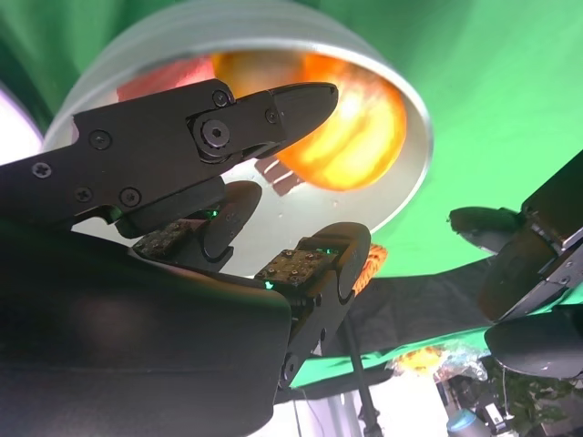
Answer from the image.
From the camera's viewpoint, is the surface at (529, 252) closer in than the surface at (99, 201)?
Answer:
no
Is the surface at (434, 103) less than 15 centimeters out from the lens?
Answer:
no
what depth is the surface at (151, 194) at
Give it in centimeters. Leave out the unit.
Answer:
7.4
